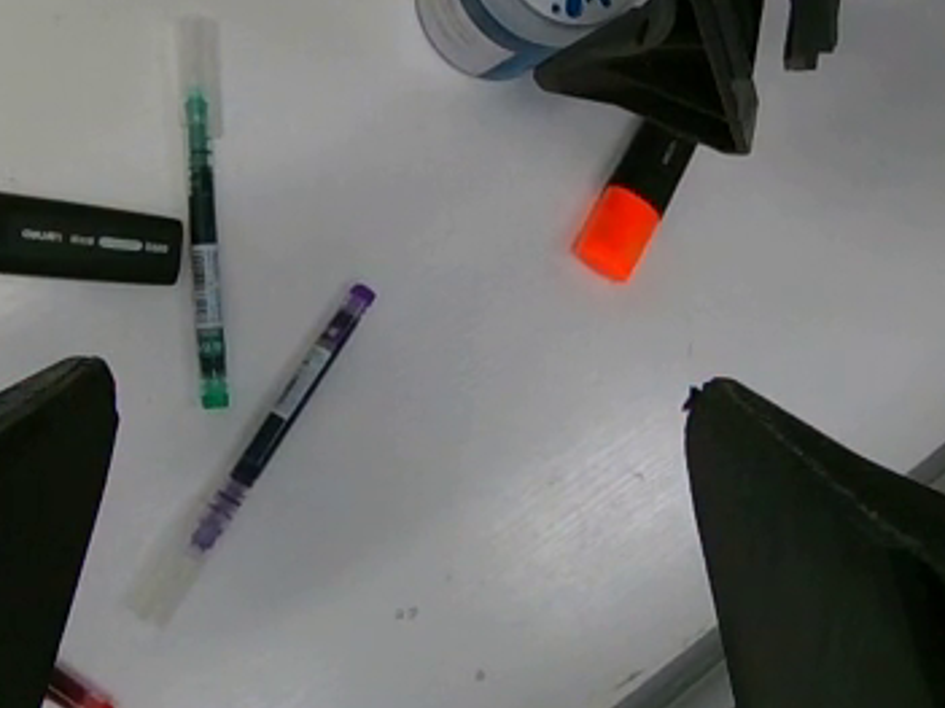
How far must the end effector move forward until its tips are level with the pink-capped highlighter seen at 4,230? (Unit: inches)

It's 5.7 inches.

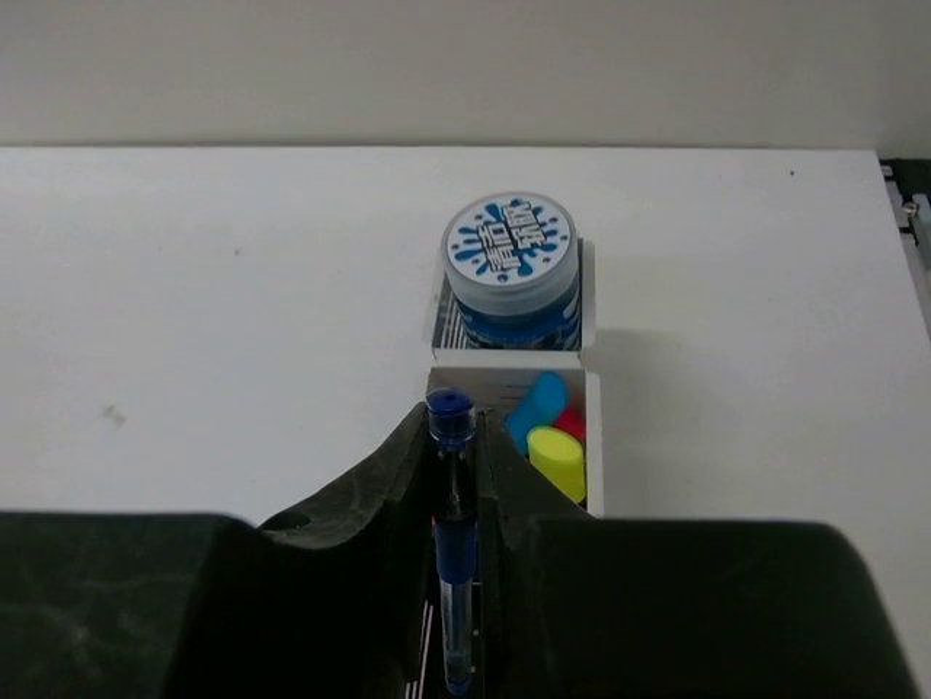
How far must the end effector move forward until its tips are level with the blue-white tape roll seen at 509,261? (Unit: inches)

It's 4.5 inches.

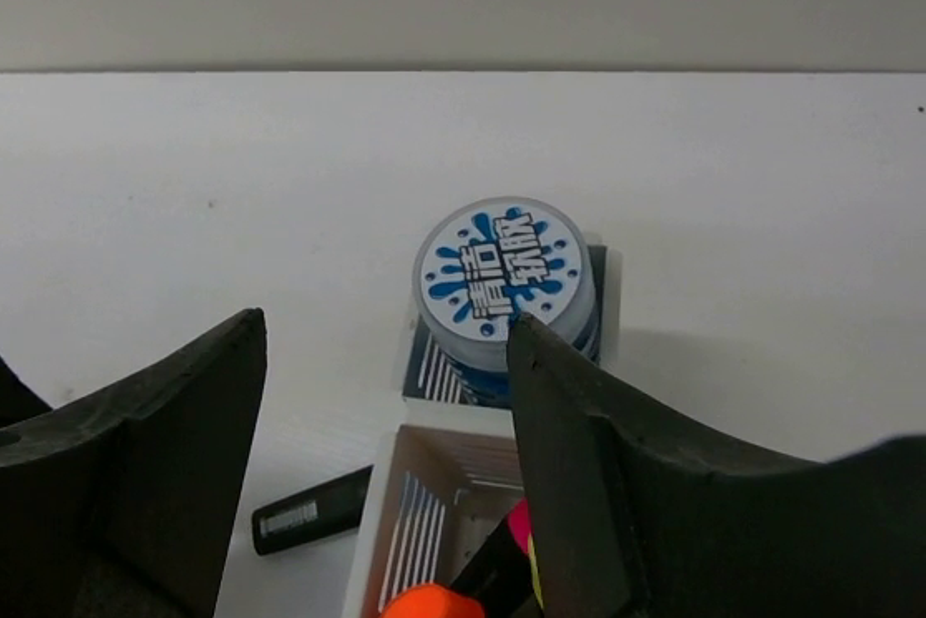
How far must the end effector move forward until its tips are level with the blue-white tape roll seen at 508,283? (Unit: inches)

It's 2.2 inches.

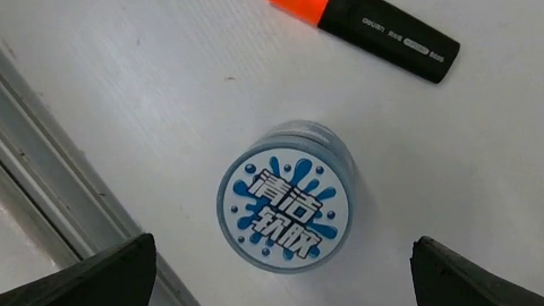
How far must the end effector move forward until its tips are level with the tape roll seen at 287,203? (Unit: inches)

It's 1.7 inches.

